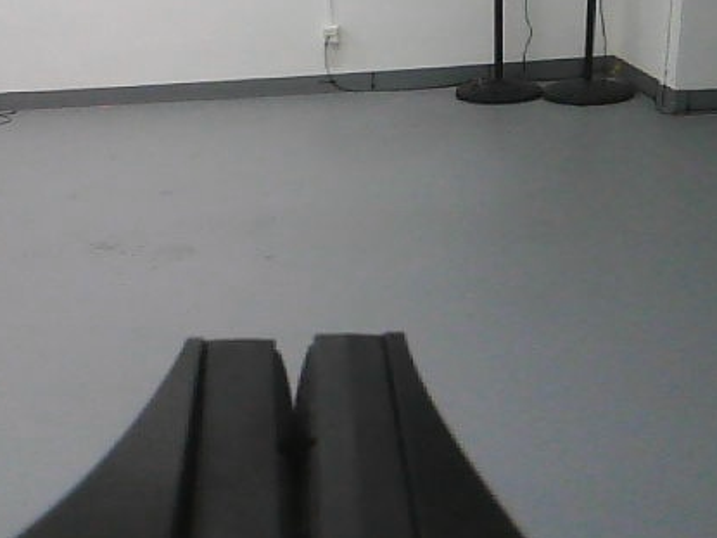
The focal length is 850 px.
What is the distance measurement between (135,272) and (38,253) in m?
0.36

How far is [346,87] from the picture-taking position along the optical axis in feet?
13.55

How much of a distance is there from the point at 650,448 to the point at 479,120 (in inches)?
84.86

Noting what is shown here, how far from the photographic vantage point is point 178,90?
4.11m

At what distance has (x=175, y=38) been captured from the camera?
4012 millimetres

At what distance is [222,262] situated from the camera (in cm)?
237.2

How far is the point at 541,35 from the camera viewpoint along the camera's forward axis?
4.00m

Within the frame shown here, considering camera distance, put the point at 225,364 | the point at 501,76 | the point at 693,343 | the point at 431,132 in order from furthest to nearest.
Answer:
the point at 501,76, the point at 431,132, the point at 693,343, the point at 225,364

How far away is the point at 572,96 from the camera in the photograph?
3.70m

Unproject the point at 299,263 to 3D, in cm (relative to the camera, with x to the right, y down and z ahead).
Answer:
(-16.1, -1.4, 233.9)

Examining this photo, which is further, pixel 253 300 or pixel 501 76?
pixel 501 76

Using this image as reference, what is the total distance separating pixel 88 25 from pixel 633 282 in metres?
2.93

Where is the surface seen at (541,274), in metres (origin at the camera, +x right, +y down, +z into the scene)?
(0.462, 0.010, 2.226)

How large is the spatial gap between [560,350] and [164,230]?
1.27 m

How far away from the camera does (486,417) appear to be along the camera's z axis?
1689 millimetres

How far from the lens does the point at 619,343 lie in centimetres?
191.2

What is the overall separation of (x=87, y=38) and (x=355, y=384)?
4257mm

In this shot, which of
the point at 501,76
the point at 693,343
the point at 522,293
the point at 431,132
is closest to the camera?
the point at 693,343

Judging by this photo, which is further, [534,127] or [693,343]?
[534,127]

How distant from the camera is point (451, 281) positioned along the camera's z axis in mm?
2215

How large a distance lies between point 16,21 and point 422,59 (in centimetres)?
198.5

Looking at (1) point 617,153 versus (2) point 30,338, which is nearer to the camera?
(2) point 30,338

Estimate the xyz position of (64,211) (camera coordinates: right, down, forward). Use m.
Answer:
(-0.982, -0.188, 2.793)
